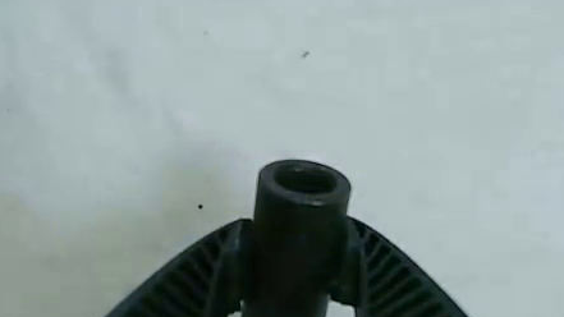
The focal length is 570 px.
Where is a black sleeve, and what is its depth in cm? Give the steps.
Location: (297, 253)
Opposite edges: (245, 251), (348, 256)
Span in the image = √((348 - 245)² + (256 - 251)²) = 103 px
Real span ≈ 2.3 cm
Depth = focal length · real span / span in the image = 570 · 2.3 / 103 = 12.7 cm
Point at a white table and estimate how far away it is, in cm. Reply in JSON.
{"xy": [472, 18], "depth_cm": 16.1}
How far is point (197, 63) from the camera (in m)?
0.160
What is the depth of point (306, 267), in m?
0.119
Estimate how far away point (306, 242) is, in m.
0.116
